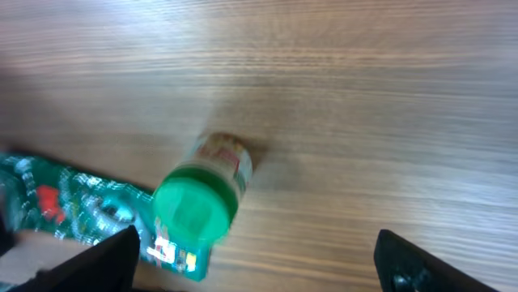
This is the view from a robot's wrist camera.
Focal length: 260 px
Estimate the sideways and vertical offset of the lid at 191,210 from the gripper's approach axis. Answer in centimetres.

The sideways and vertical offset from the gripper's axis to the lid at 191,210 is 5.0 centimetres to the left and 5.7 centimetres down.

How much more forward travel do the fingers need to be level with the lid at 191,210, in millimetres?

Around 88 millimetres forward.

